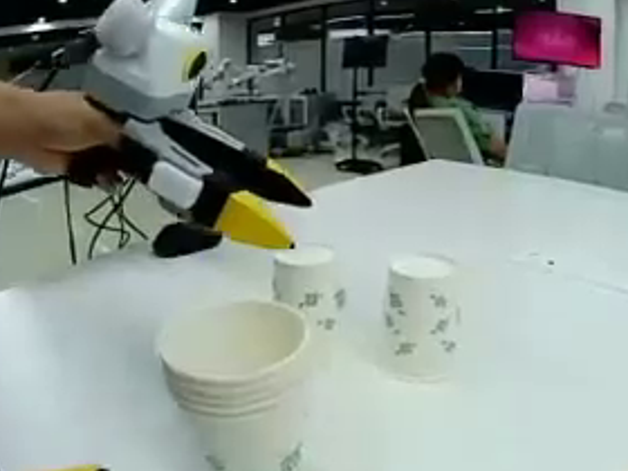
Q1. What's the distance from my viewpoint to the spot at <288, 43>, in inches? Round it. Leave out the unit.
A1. 221

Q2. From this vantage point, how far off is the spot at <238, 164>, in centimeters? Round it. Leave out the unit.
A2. 36

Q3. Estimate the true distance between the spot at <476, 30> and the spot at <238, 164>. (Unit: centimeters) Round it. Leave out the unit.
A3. 561

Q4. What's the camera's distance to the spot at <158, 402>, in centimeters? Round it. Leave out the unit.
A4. 33

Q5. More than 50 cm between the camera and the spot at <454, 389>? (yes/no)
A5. no

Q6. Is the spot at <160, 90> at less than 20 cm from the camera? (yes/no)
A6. no

